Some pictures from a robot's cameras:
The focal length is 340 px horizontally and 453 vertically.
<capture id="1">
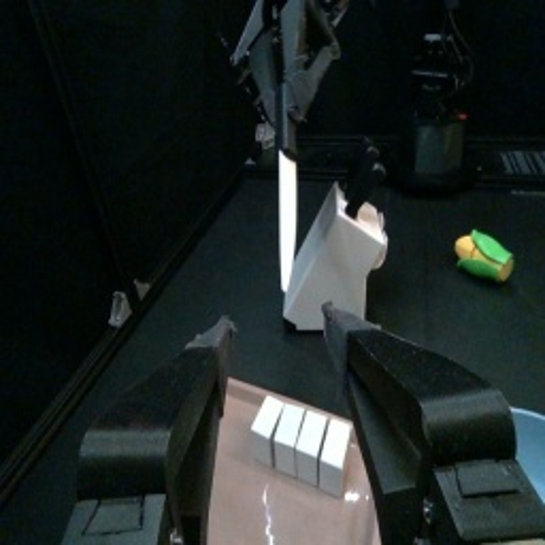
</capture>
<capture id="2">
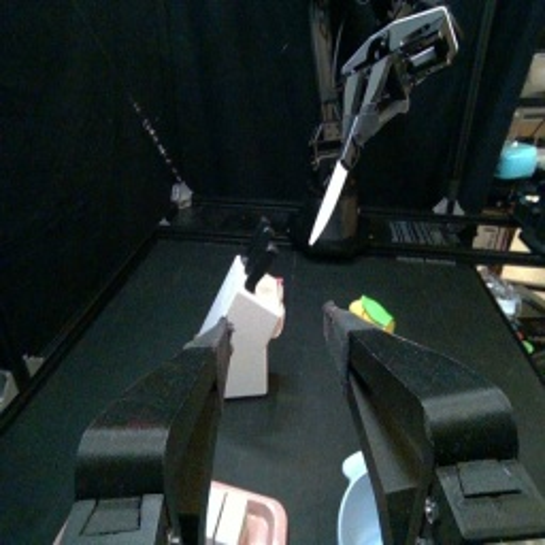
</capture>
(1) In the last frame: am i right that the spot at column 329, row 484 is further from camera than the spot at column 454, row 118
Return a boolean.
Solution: False
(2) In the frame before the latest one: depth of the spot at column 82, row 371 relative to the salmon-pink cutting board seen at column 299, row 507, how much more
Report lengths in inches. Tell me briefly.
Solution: About 4.7 in further away.
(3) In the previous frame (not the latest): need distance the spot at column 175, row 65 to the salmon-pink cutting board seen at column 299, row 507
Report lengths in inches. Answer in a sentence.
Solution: It comes to 19.9 in.
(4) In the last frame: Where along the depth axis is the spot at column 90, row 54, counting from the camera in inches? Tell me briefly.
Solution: 21.1 in.
